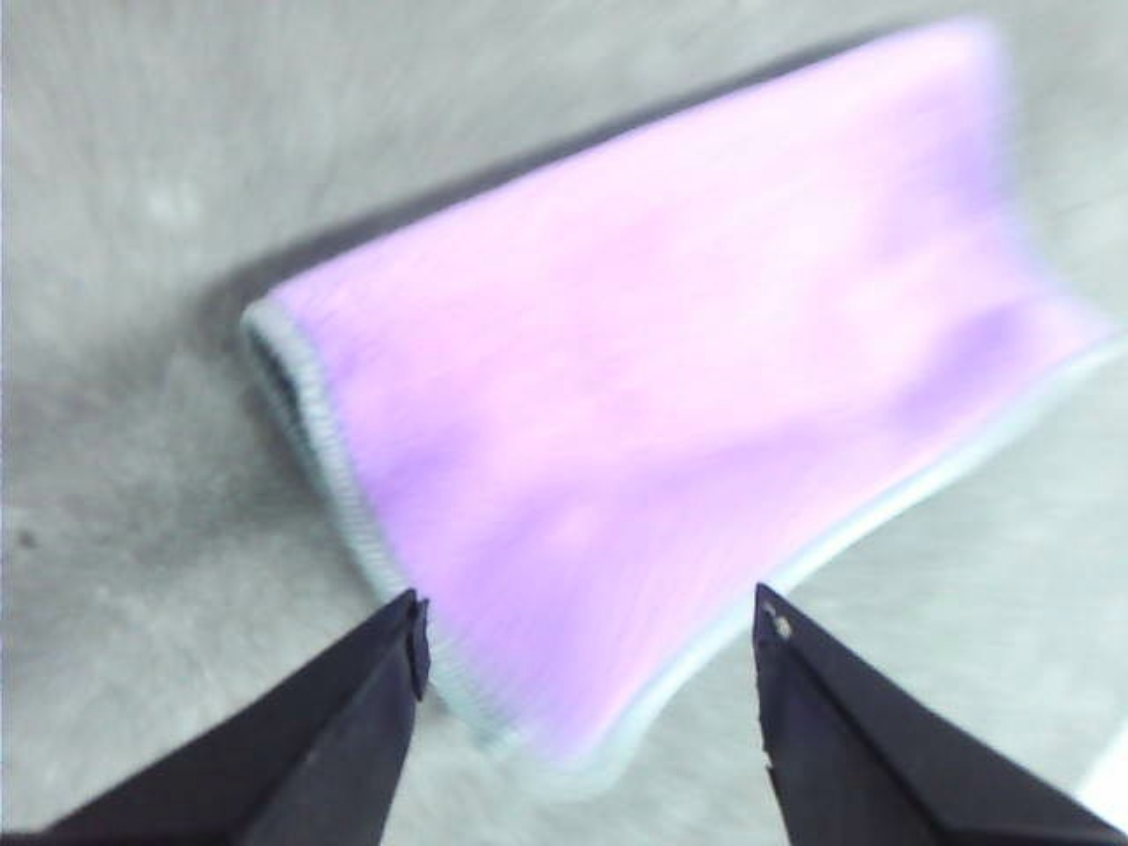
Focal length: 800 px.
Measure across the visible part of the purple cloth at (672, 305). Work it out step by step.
Real size ≈ 13.3 cm
Edge pixels: (601, 145), (794, 579)
Size in the image = √((794 − 601)² + (579 − 145)²) = 475 px
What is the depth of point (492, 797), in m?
0.196
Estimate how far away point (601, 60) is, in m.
0.214
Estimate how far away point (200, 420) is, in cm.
16.7
